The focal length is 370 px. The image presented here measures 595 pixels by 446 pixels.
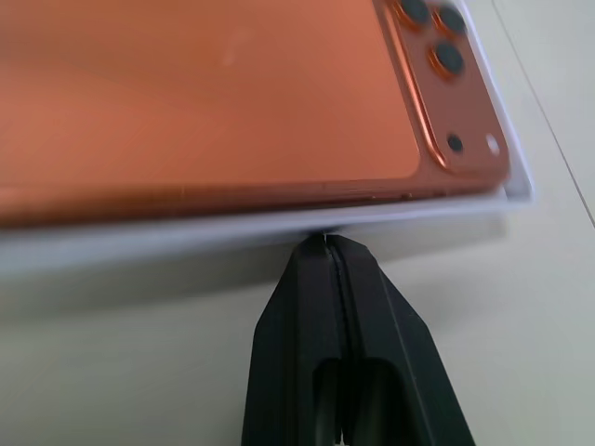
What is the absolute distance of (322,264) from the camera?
0.073 metres

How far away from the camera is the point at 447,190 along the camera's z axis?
0.359 ft

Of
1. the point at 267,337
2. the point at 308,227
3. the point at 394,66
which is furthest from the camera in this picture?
the point at 394,66

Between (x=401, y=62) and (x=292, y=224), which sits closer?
(x=292, y=224)

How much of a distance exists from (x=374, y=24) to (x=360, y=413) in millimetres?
118

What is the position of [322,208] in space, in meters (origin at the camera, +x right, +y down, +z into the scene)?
(0.007, -0.003, 0.087)

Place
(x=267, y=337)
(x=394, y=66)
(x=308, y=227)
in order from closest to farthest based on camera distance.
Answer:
(x=267, y=337) < (x=308, y=227) < (x=394, y=66)

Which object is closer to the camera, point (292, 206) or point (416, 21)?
point (292, 206)

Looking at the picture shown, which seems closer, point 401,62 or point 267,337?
point 267,337

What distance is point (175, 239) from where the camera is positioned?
7.5cm

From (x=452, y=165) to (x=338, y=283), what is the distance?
0.061 m

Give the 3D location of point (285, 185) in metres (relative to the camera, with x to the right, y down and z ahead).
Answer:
(-0.001, -0.008, 0.082)

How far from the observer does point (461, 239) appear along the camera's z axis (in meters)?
0.135

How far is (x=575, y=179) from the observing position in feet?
0.637

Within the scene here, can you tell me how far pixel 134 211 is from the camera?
69 millimetres

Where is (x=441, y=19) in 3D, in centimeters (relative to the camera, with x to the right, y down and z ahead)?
(5.4, -7.5, 13.3)

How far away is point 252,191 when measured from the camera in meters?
0.078

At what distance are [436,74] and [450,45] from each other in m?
0.020

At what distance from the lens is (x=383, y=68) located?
0.377 ft

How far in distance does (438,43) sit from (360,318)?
0.110 meters

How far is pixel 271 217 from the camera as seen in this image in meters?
0.081
